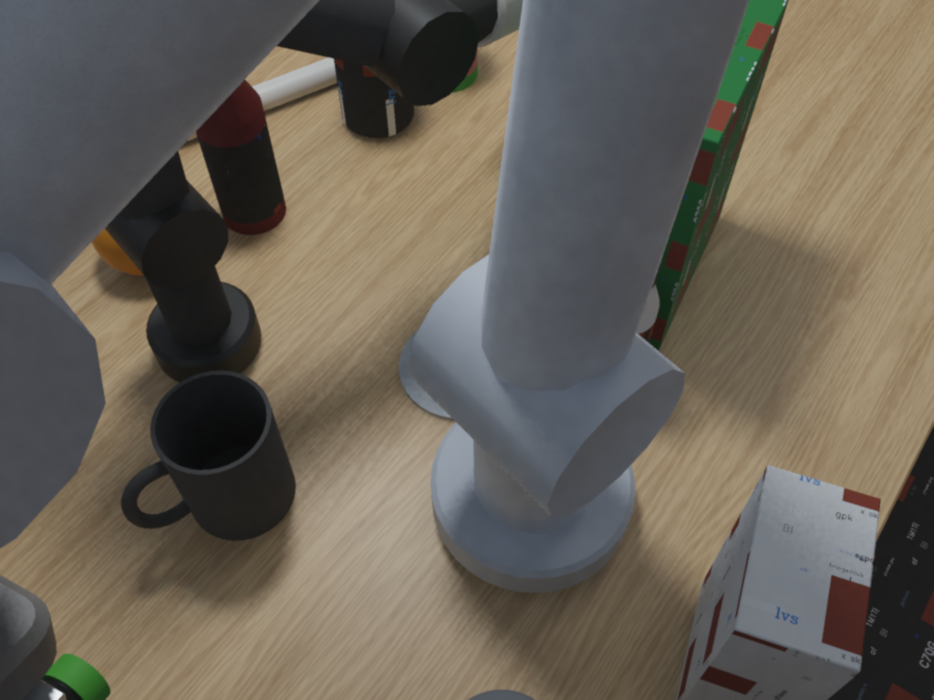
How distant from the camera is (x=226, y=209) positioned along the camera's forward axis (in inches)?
31.75

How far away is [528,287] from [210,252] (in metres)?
0.288

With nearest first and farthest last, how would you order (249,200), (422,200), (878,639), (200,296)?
(200,296)
(249,200)
(422,200)
(878,639)

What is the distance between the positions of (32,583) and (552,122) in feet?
1.645

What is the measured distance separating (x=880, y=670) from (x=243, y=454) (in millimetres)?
1154

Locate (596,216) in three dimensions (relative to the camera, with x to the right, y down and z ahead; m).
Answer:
(0.054, -0.056, 0.392)

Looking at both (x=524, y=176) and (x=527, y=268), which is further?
(x=527, y=268)

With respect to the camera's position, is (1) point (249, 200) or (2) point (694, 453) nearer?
(2) point (694, 453)

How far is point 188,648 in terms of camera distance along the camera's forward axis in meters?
0.622

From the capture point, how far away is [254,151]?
2.482 ft

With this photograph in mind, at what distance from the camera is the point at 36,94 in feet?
0.630

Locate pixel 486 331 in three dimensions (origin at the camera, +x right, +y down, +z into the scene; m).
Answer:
(0.010, -0.010, 0.494)

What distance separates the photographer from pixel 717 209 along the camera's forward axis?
76.9cm

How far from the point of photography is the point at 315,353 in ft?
2.479

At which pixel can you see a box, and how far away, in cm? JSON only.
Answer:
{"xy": [785, 595], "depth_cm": 46.1}

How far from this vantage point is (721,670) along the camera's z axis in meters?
0.501

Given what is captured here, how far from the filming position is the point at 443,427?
716 millimetres

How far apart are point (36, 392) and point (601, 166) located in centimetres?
23.0
